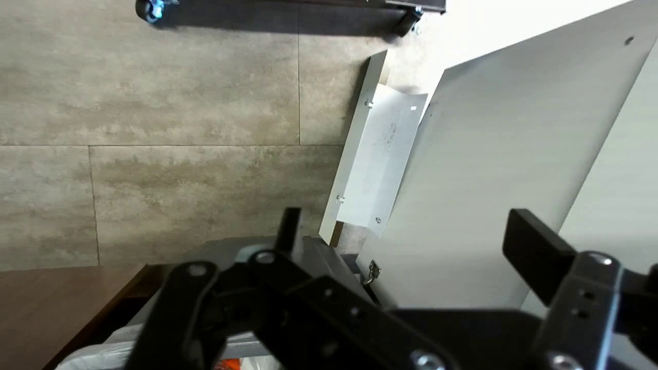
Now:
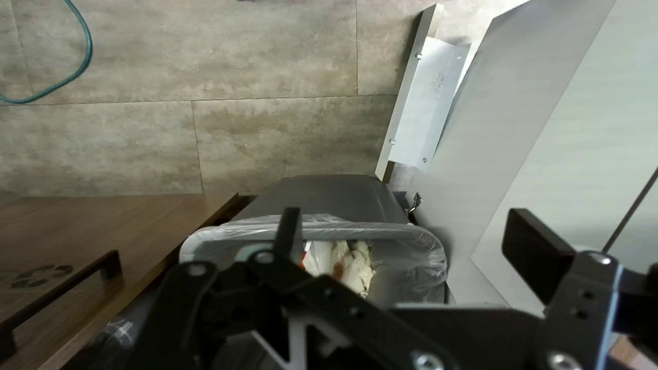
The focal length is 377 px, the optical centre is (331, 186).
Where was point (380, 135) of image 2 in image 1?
[324, 190]
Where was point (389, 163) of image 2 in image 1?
[338, 224]
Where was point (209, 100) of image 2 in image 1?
[113, 146]
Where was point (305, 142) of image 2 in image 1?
[236, 197]
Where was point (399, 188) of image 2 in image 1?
[347, 250]
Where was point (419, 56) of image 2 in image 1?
[370, 105]
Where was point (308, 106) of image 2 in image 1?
[241, 156]
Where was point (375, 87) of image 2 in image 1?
[319, 136]
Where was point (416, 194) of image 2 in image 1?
[372, 262]
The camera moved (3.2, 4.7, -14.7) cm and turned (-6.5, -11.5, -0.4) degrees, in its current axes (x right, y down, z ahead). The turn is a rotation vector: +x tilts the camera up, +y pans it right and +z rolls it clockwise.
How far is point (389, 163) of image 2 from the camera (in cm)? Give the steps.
In image 1: (338, 224)
Lens distortion: small
Corrected for the turn = (338, 224) rotated by (6.5, 11.5, 0.4) degrees = (415, 182)
Disparity in x = 415 - 389 = 26 px
Pixels from centre = 415 - 331 = 84 px
Depth = (focal length * move right - pixels from centre * move ahead) / disparity = (377 * 3.2 - 84 * (-14.7)) / 26 = (1206.4 - (-1234.8)) / 26 = 2441.2 / 26 = 93.9 cm
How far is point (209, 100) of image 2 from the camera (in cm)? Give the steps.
In image 1: (113, 146)
Lens distortion: small
Corrected for the turn = (113, 146) rotated by (6.5, 11.5, 0.4) degrees = (202, 106)
Disparity in x = 202 - 209 = -7 px, too small to triangulate
Depth ~ 103.6 cm
